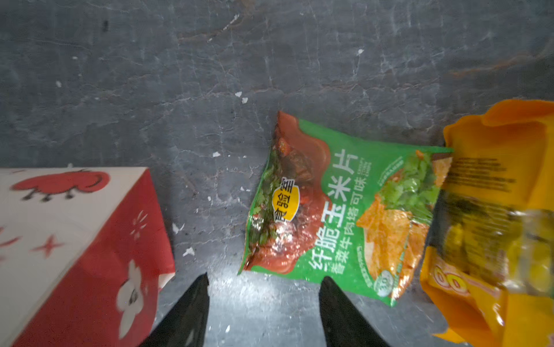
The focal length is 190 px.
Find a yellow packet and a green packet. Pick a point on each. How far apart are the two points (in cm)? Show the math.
Yellow packet: at (487, 276), depth ≈ 12.9 cm
Green packet: at (341, 213), depth ≈ 14.6 cm
Gap in the image plane ≈ 9.8 cm
Depth gap = 14.6 − 12.9 = 1.7 cm
Straight-line distance = √(gap in the image plane² + depth gap²) = √(9.8² + 1.7²) = 9.9 cm
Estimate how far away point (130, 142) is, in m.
0.177
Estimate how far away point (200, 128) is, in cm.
17.5
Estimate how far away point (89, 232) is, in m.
0.090
